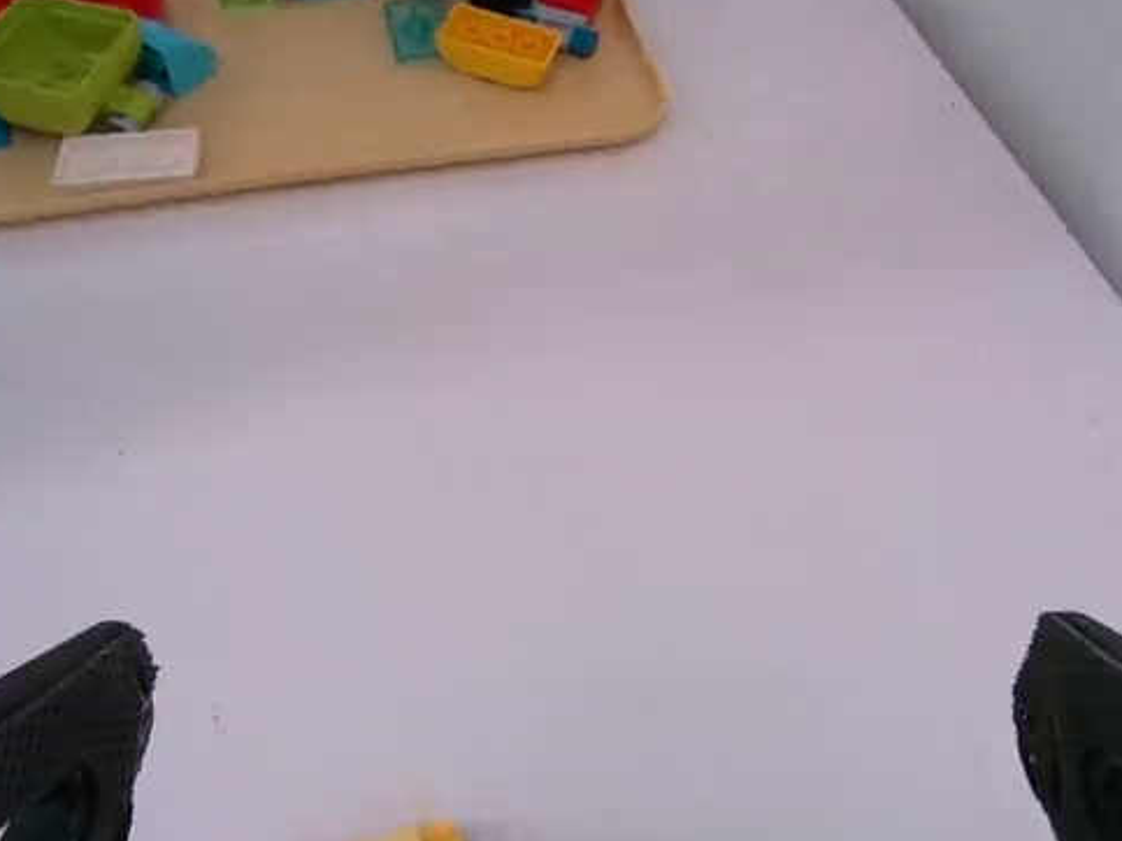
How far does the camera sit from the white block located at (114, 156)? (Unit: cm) 44.0
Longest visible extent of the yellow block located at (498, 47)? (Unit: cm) 6.4
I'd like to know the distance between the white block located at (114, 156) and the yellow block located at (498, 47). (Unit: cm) 20.2
